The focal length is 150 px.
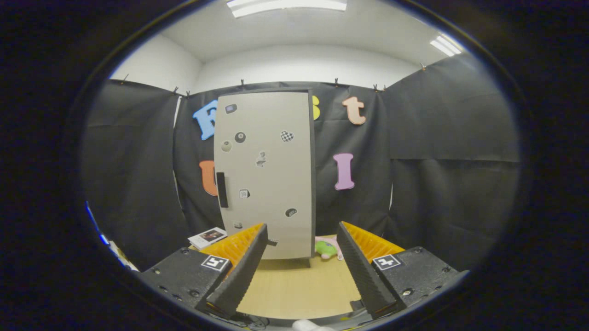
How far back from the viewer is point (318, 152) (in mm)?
1157

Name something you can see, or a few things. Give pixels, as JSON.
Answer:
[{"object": "dark vertical handle", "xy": [222, 190]}, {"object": "small booklet", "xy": [208, 237]}, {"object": "light wooden table", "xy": [295, 288]}, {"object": "tall grey shoe cabinet", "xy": [267, 174]}]
